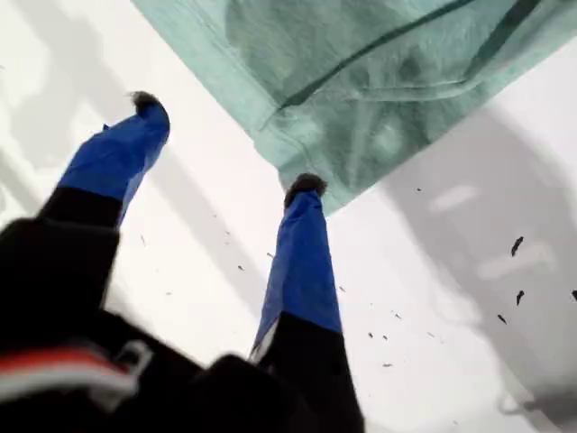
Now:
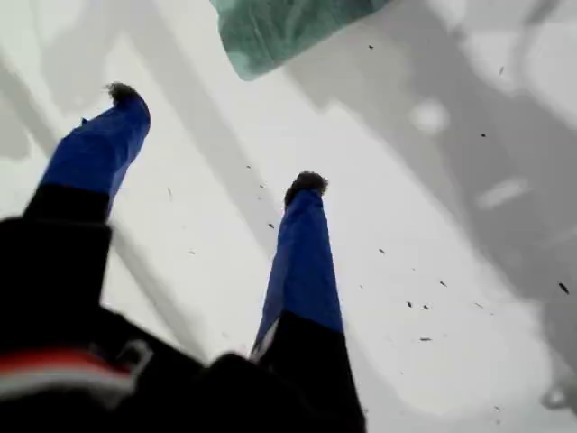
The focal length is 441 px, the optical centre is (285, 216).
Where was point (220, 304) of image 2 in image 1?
[199, 339]
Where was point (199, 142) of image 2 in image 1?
[166, 195]
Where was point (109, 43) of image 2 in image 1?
[75, 110]
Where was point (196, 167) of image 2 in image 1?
[166, 217]
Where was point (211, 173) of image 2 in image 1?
[179, 222]
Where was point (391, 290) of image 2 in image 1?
[353, 322]
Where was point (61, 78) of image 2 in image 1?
[32, 139]
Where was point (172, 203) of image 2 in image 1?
[146, 249]
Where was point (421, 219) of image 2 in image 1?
[371, 260]
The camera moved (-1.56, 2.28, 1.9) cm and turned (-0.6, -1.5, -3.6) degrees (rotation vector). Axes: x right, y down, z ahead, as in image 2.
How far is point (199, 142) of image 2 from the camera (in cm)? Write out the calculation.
In image 1: (166, 195)
Lens distortion: small
Without the rotation = (166, 195) rotated by (0.6, 1.5, 3.6) degrees = (180, 183)
Parallax in y = 183 - 142 = 41 px
Pixels from centre = 183 - 216 = -33 px
Depth = (focal length × move down - pixels from centre × move ahead) / parallax = (441 × 2.28 - (-33) × 1.9) / 41 = (1005.48 - (-62.7)) / 41 = 1068.18 / 41 = 26.1 cm
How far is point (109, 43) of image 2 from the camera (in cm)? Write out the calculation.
In image 1: (75, 110)
Lens distortion: small
Without the rotation = (75, 110) rotated by (0.6, 1.5, 3.6) degrees = (96, 94)
Parallax in y = 94 - 43 = 51 px
Pixels from centre = 94 - 216 = -122 px
Depth = (focal length × move down - pixels from centre × move ahead) / parallax = (441 × 2.28 - (-122) × 1.9) / 51 = (1005.48 - (-231.8)) / 51 = 1237.28 / 51 = 24.3 cm
